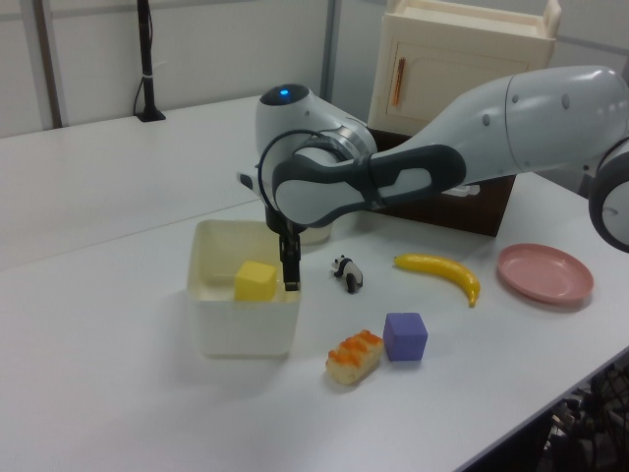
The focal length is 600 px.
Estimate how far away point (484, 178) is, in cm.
68.5
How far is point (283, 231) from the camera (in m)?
0.945
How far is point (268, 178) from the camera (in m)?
0.878
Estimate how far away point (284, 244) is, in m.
0.960
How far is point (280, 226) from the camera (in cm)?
94.0
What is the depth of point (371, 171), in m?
0.696
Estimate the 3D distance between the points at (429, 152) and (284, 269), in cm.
37.1
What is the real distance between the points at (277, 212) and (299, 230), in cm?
4.9
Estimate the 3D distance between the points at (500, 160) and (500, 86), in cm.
8.1
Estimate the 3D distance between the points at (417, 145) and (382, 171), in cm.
4.9
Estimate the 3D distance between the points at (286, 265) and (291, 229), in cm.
5.7
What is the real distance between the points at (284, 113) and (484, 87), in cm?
26.3
